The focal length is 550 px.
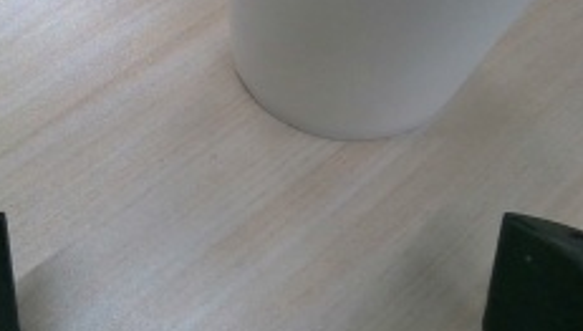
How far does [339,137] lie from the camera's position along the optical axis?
0.131 meters

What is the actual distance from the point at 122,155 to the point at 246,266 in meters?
0.039

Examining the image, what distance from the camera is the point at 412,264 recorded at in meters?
0.116

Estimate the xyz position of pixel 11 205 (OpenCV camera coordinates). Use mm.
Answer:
(-62, 9, 112)

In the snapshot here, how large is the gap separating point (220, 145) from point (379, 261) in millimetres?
44

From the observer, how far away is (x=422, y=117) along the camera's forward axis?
0.132 metres

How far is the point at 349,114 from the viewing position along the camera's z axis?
124 mm

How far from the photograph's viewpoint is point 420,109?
0.128 metres

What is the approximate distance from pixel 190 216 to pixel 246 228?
0.49 inches

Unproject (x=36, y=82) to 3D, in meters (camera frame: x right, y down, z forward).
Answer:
(-0.064, -0.021, 0.130)

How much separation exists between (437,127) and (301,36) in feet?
0.147

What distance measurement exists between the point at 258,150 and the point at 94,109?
4.1 centimetres

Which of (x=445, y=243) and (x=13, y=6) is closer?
(x=445, y=243)

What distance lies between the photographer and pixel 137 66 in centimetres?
13.7

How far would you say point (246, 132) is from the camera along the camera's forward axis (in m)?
0.131

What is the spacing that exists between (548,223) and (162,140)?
79mm

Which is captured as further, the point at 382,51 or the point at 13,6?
the point at 13,6

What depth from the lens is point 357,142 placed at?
0.133m

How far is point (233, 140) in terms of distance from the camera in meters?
0.130

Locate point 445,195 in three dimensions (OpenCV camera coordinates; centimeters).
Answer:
(3.2, 0.7, 12.6)

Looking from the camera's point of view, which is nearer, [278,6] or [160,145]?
[278,6]
